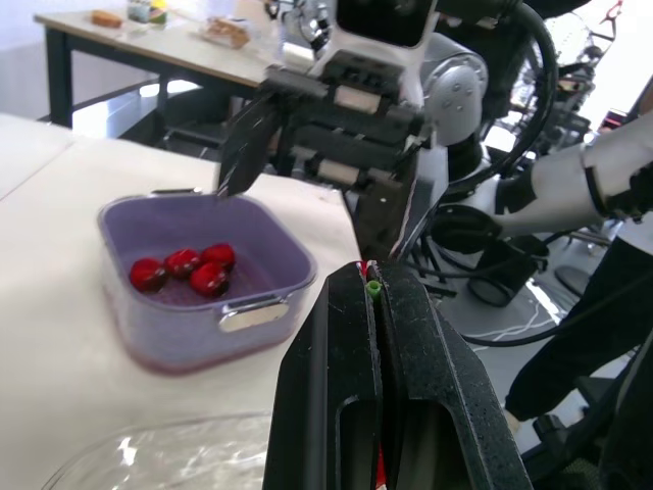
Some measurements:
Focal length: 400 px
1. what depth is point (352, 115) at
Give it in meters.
approximately 0.170 m
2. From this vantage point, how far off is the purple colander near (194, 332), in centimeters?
approximately 27.1 cm
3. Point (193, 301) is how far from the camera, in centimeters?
approximately 33.3 cm
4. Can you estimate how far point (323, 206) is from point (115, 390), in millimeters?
approximately 374 mm
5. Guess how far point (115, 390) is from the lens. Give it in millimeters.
approximately 264 mm
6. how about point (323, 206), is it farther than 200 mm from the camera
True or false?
true
